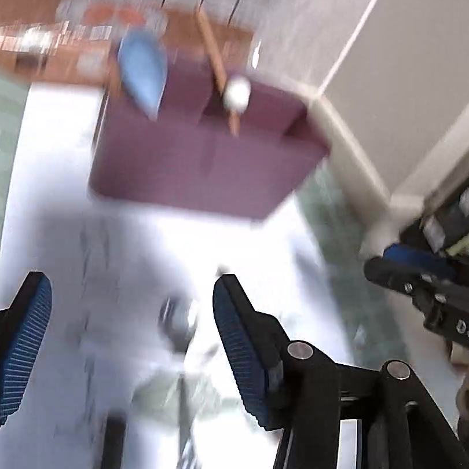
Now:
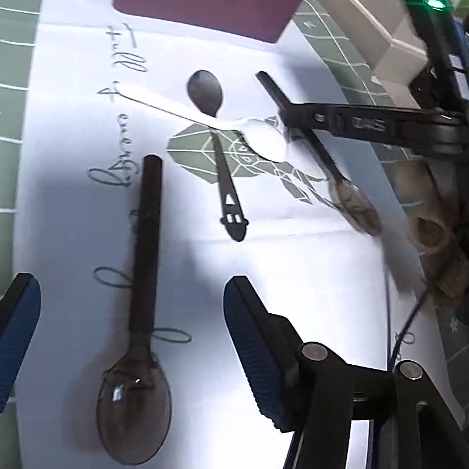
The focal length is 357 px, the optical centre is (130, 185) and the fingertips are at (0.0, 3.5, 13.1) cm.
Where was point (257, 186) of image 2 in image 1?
[217, 426]
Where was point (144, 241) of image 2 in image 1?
out of view
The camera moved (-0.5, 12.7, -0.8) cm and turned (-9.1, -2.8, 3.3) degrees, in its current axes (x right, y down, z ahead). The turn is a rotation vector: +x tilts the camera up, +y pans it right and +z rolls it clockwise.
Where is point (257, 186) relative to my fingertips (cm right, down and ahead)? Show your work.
Match in image 1: (217, 426)
Lens distortion: too large to triangulate
Estimated depth ≈ 22.4 cm
Right of the camera ≈ 8.3 cm
Down from the camera ≈ 0.0 cm
From the fingertips = (right, down, depth) - fingertips = (8.3, 0.0, 22.4) - (0.0, 3.5, 13.1) = (8.3, -3.5, 9.3) cm
If I closed now, would that point be between the fingertips? no
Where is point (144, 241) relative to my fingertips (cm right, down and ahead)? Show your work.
Match in image 1: out of view, so can't triangulate
Estimated depth ≈ 18.8 cm
Right of the camera = (x - centre x) * depth / focal length = (144 - 130) * 18.8 / 357 = 0.7 cm
Down from the camera = (y - centre y) * depth / focal length = (241 - 185) * 18.8 / 357 = 2.9 cm
From the fingertips = (right, down, depth) - fingertips = (0.7, 2.9, 18.8) - (0.0, 3.5, 13.1) = (0.7, -0.6, 5.7) cm
If I closed now, would that point be between the fingertips? no
